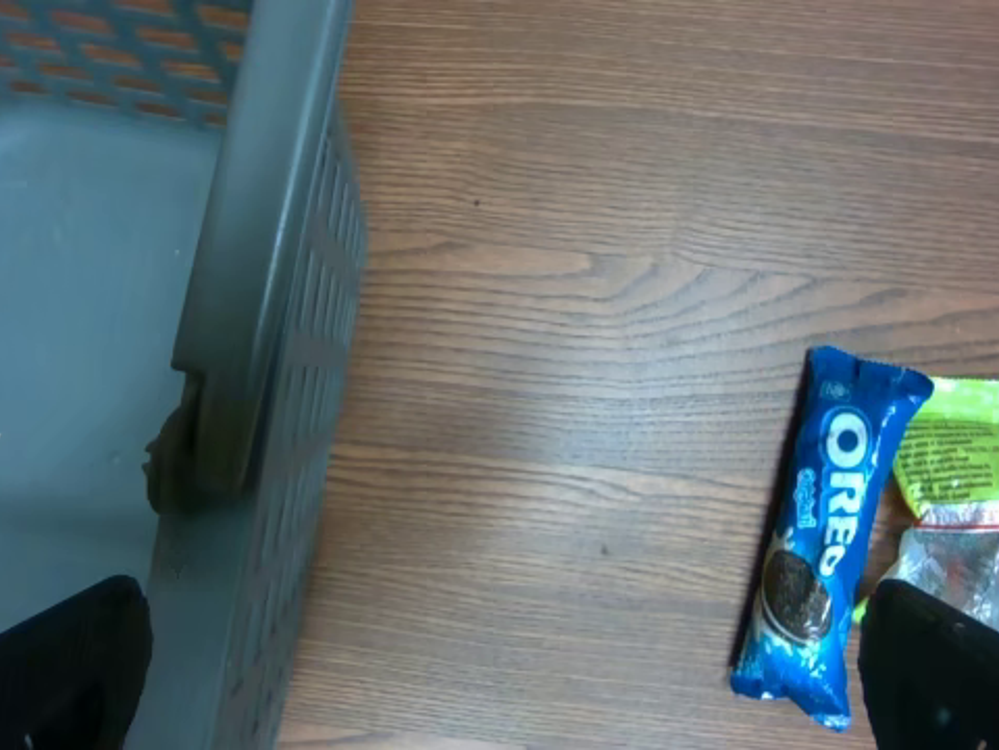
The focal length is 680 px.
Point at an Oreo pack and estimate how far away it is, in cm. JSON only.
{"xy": [860, 405], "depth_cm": 36.4}
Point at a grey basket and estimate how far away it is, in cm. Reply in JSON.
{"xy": [98, 211], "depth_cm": 38.2}
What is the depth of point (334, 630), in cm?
38.3
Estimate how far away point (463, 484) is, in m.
0.387
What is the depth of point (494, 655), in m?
0.386
